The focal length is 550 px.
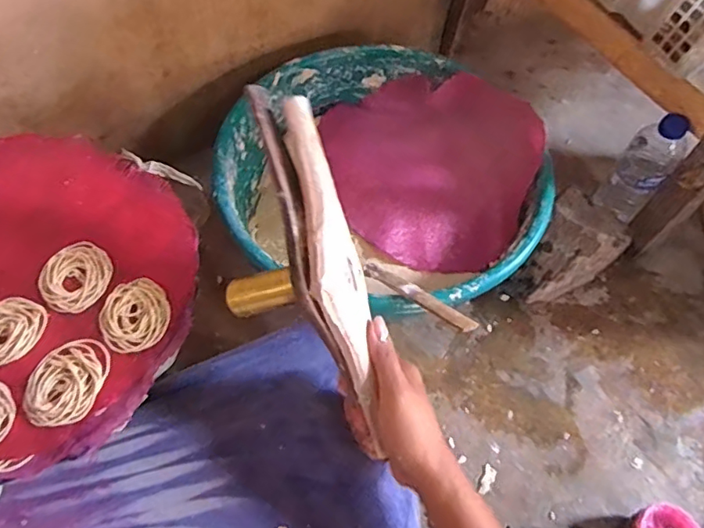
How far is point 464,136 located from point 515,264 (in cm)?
22.4

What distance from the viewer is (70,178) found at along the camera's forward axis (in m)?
0.563

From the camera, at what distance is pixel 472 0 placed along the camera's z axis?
0.959 metres

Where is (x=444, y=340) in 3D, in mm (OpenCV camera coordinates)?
(129, 108, 801)

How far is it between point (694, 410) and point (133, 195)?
2.515 feet

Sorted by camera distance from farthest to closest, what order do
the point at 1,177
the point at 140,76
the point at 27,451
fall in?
1. the point at 140,76
2. the point at 1,177
3. the point at 27,451

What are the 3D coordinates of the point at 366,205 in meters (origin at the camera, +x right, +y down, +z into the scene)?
(0.018, -0.084, 0.782)

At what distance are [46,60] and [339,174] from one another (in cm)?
42.3

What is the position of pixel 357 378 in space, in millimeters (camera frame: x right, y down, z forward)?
(3, 91, 443)

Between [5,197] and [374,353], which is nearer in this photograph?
[374,353]

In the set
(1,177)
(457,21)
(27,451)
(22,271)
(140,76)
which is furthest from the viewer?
(457,21)

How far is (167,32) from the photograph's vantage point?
73.6 cm

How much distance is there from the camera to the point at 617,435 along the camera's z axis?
29.69 inches

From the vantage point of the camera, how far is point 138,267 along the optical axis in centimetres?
52.3

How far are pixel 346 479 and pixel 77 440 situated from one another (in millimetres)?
233

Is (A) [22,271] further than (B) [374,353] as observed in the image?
Yes

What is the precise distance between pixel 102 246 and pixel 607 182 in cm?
74.9

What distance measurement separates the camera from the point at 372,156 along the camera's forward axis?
2.694 feet

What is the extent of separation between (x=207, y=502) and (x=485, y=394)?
16.35 inches

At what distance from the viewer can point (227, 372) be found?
54.4cm

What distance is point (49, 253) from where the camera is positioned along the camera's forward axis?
52.7cm

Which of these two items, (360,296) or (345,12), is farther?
(345,12)

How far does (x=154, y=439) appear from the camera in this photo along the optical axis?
50.9 centimetres
